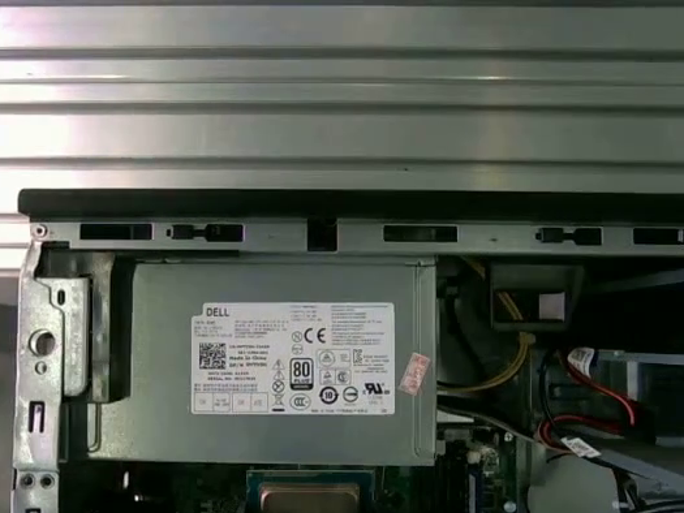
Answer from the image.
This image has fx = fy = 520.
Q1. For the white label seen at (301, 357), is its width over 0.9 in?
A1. yep

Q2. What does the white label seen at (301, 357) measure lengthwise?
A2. I make the white label seen at (301, 357) about 3.0 in.

